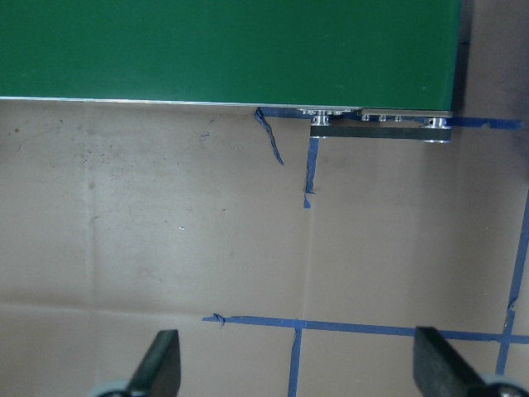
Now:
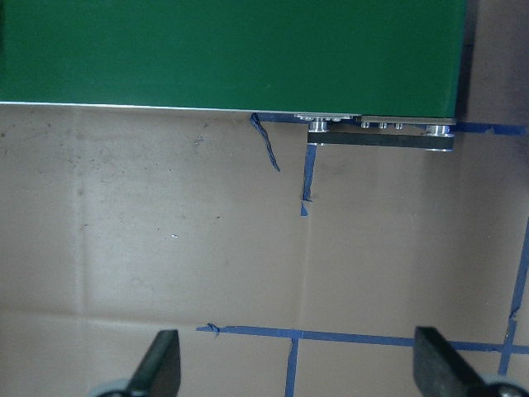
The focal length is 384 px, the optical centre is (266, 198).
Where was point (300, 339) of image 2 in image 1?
[303, 329]
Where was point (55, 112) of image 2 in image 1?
[68, 108]
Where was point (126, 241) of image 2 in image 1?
[134, 233]
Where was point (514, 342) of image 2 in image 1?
[513, 332]
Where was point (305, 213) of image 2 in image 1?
[308, 206]
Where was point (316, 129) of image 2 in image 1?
[318, 123]
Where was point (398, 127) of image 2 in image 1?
[397, 120]
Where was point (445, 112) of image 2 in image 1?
[441, 104]
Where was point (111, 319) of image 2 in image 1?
[119, 310]
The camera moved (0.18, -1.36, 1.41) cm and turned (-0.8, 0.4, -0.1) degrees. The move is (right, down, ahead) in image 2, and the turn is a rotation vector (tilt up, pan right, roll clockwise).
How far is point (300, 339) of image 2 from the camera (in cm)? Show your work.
In image 1: (303, 329)
Lens distortion: small
With the camera's turn undone = (303, 329) rotated by (0.8, -0.4, 0.1) degrees = (300, 323)
Disparity in y = 323 - 339 = -16 px
Pixels from centre = 323 - 198 = 125 px
Depth = (focal length * move down - pixels from centre * move ahead) / disparity = (384 * (-1.36) - 125 * 1.41) / (-16) = (-522.24 - 176.25) / (-16) = -698.49 / (-16) = 43.7 cm
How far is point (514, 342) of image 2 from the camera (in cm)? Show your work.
In image 1: (513, 332)
Lens distortion: small
With the camera's turn undone = (513, 332) rotated by (0.8, -0.4, 0.1) degrees = (508, 326)
Disparity in y = 326 - 342 = -16 px
Pixels from centre = 326 - 198 = 128 px
Depth = (focal length * move down - pixels from centre * move ahead) / disparity = (384 * (-1.36) - 128 * 1.41) / (-16) = (-522.24 - 180.48) / (-16) = -702.72 / (-16) = 43.9 cm
